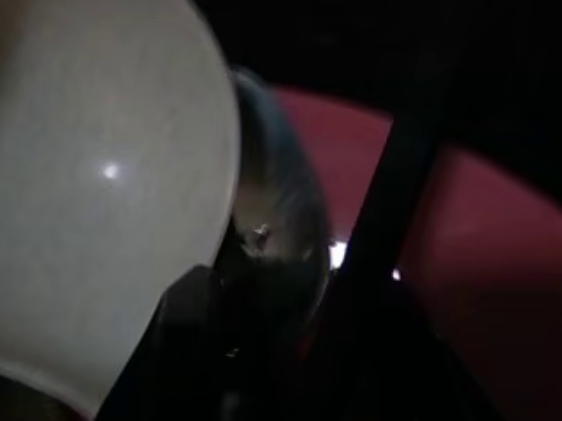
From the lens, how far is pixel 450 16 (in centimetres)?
22.0

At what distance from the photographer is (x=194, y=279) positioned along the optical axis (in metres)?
0.105

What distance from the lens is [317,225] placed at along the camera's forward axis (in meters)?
0.128

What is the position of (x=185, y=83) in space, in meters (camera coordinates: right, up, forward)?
(-0.017, 0.023, 0.125)

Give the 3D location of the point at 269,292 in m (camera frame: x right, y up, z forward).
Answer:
(-0.002, -0.014, 0.121)

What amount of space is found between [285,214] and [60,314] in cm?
4.3

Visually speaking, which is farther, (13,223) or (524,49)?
(524,49)

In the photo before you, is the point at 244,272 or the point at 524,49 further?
the point at 524,49

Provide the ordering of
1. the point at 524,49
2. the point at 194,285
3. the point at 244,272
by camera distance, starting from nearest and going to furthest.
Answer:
1. the point at 194,285
2. the point at 244,272
3. the point at 524,49

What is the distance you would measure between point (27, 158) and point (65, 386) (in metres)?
0.047

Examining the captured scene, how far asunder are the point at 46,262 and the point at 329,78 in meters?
0.103

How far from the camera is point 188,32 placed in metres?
0.121

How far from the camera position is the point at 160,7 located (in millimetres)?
121

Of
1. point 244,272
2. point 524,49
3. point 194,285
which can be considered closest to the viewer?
point 194,285

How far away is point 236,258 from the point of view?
0.124m

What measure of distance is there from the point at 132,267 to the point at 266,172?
3.0 cm

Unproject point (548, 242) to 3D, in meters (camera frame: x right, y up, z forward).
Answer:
(0.051, -0.006, 0.141)

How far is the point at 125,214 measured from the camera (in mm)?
129

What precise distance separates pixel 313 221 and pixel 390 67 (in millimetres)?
91

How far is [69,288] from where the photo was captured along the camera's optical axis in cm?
12.3

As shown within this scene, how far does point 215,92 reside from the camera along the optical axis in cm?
12.1

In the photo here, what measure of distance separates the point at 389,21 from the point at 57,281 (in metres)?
0.136

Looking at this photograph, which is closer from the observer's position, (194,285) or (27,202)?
(194,285)
